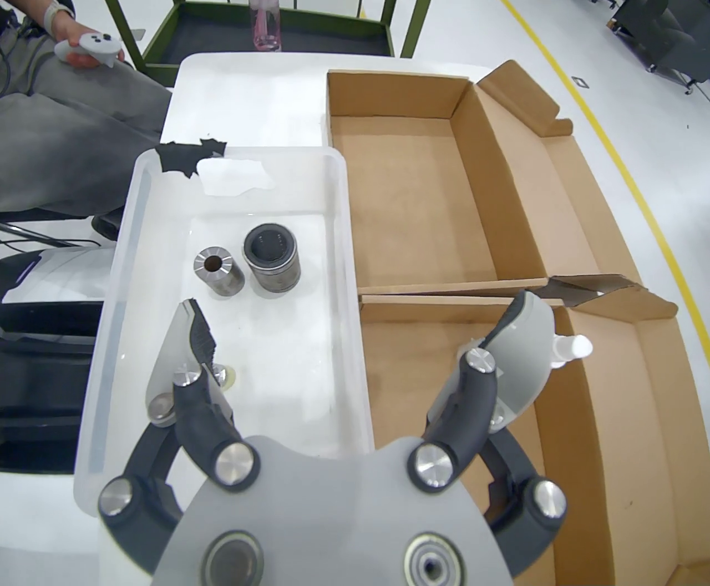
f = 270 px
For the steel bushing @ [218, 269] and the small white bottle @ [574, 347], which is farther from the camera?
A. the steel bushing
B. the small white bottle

A

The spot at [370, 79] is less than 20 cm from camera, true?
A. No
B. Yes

A

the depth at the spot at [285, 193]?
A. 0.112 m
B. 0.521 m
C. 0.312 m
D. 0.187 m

C

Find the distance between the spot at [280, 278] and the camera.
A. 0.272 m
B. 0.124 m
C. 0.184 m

A

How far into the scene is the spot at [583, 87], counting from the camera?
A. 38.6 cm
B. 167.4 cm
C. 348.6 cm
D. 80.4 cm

B

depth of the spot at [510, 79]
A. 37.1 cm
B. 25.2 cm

A

